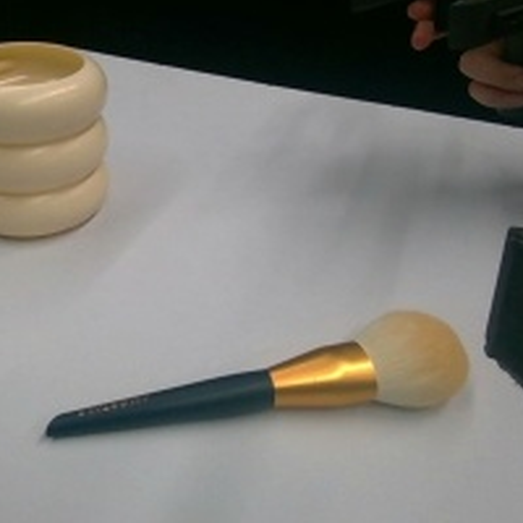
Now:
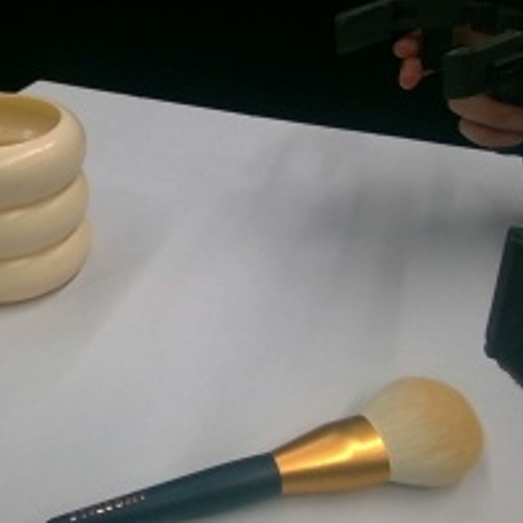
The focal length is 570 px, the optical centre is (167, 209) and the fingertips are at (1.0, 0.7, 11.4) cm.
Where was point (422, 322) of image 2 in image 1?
[421, 274]
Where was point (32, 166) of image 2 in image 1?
[56, 105]
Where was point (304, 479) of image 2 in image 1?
[296, 394]
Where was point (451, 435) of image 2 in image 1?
[436, 359]
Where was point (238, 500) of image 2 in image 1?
[234, 409]
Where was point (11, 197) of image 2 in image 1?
[35, 133]
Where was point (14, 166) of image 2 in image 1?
[39, 103]
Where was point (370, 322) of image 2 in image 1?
[371, 272]
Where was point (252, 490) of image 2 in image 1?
[247, 400]
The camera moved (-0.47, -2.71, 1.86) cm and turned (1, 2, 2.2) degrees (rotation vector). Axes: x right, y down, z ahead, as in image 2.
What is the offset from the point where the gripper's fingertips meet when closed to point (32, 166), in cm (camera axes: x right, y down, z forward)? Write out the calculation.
Match in image 1: (56, 105)
Lens distortion: small
With the camera's turn undone = (56, 105) rotated by (-1, -2, -2.2) degrees = (32, 119)
Shift in y = 119 - 166 = -47 px
Pixels from centre = 119 - 209 = -90 px
Depth = (focal length * move down - pixels from centre * move ahead) / shift = (570 * (-2.71) - (-90) * 1.86) / (-47) = (-1544.7 - (-167.4)) / (-47) = -1377.3 / (-47) = 29.3 cm
Right of the camera = (x - centre x) * depth / focal length = (32 - 167) * 29.3 / 570 = -6.9 cm
Down from the camera = (y - centre y) * depth / focal length = (166 - 209) * 29.3 / 570 = -2.2 cm
Offset = (right, down, depth) - fingertips = (-6.9, -2.2, 29.3) - (1.0, 0.7, 11.4) = (-7.9, -2.9, 17.9) cm
Between the fingers? no
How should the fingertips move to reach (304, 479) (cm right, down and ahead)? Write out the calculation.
Match in image 1: (296, 394)
Lens distortion: small
With the camera's turn undone = (296, 394) rotated by (-1, -2, -2.2) degrees = (283, 399)
Shift in y = 399 - 479 = -80 px
Pixels from centre = 399 - 209 = 190 px
Depth = (focal length * move down - pixels from centre * move ahead) / shift = (570 * (-2.71) - 190 * 1.86) / (-80) = (-1544.7 - 353.4) / (-80) = -1898.1 / (-80) = 23.7 cm
Right of the camera = (x - centre x) * depth / focal length = (304 - 167) * 23.7 / 570 = 5.7 cm
Down from the camera = (y - centre y) * depth / focal length = (479 - 209) * 23.7 / 570 = 11.2 cm
Offset = (right, down, depth) - fingertips = (5.7, 11.2, 23.7) - (1.0, 0.7, 11.4) = (4.7, 10.5, 12.3) cm
Between the fingers? no
